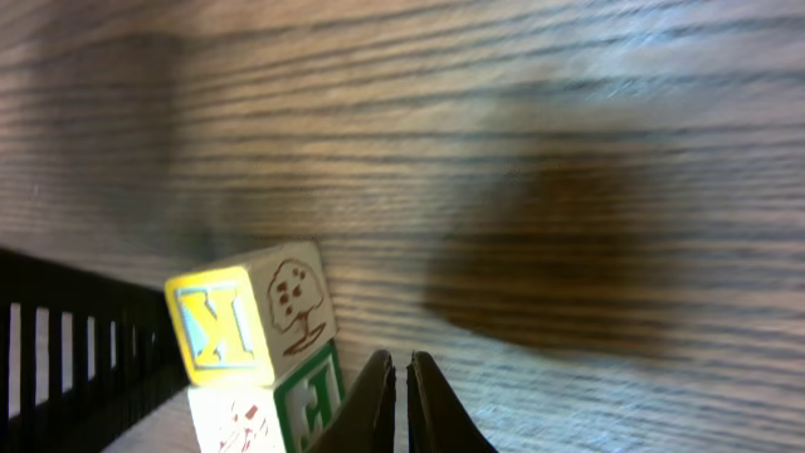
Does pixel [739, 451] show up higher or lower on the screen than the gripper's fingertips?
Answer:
lower
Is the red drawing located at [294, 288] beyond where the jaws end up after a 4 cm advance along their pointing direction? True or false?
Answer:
false
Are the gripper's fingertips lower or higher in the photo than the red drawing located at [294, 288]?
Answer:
lower
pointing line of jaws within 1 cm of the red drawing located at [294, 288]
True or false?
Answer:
false
